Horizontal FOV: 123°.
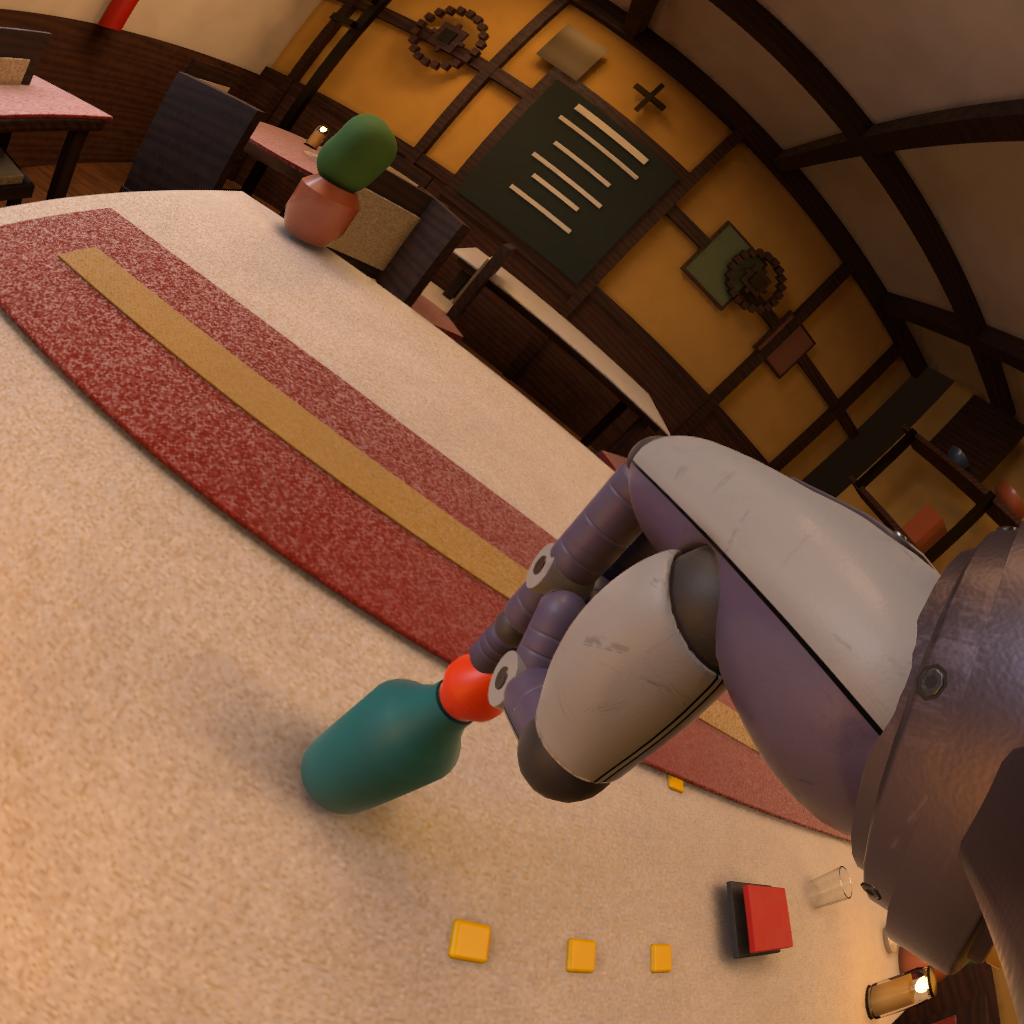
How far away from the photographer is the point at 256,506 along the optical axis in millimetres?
432

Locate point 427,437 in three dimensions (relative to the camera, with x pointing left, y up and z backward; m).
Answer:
(0.140, 0.124, -0.778)

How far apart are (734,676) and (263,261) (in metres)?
1.068

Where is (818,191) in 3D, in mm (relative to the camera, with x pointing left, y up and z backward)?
(-2547, 2663, -2753)

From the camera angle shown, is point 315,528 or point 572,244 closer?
point 315,528

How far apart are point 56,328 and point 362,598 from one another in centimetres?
49.5

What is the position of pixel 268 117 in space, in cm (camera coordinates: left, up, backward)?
(212.9, 344.9, -276.9)

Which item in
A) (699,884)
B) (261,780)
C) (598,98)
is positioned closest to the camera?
(261,780)

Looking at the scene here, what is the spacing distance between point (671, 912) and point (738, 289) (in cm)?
411.8

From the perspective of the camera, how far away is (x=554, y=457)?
1112 millimetres

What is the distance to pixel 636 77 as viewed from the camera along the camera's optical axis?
8.414 ft

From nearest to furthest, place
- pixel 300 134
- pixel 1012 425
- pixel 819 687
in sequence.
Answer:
pixel 819 687 < pixel 1012 425 < pixel 300 134

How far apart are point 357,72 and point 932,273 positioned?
479.7 cm

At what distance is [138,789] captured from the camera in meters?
0.210

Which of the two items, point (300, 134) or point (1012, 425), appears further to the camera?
point (300, 134)

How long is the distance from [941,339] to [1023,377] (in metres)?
1.039

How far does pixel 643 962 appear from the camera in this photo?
1.103 feet

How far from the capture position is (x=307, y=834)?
0.895 feet

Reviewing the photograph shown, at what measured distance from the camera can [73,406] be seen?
333 mm

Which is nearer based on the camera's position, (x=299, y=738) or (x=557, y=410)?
(x=299, y=738)

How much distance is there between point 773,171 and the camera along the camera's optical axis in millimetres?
2785

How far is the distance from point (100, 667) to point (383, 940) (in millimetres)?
287

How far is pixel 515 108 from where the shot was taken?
2.758 metres
